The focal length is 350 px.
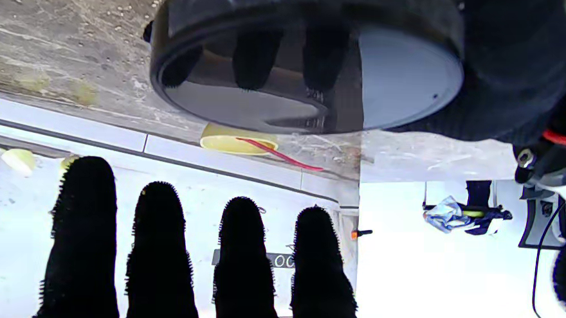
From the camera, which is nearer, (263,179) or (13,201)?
(13,201)

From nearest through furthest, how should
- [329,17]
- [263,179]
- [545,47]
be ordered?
[329,17] < [545,47] < [263,179]

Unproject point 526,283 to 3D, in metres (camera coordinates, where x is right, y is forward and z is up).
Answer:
(1.437, 2.198, -0.745)

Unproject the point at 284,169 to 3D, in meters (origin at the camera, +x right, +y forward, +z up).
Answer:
(0.001, 0.891, -0.028)

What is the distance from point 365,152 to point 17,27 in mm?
492

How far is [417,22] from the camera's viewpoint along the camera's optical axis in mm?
78

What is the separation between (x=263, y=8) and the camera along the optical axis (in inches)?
2.96

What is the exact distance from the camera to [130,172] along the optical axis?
2.012ft

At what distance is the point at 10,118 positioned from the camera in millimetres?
473

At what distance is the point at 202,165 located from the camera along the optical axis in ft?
2.328

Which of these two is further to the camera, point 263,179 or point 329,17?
point 263,179

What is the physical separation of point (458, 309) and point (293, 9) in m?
2.263

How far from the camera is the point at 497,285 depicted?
211.0 centimetres

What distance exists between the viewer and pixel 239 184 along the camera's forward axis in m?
0.789

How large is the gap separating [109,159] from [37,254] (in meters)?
0.187

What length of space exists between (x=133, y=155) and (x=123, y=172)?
36 mm

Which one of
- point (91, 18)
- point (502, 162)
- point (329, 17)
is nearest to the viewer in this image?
point (329, 17)

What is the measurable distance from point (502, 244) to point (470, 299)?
44.1cm

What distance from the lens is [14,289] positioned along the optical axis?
0.476m

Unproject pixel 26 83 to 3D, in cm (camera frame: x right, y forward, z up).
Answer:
(-28.8, 36.8, 8.5)

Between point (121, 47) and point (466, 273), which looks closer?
point (121, 47)

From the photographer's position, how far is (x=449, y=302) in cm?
194.4

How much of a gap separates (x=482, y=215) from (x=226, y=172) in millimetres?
1981
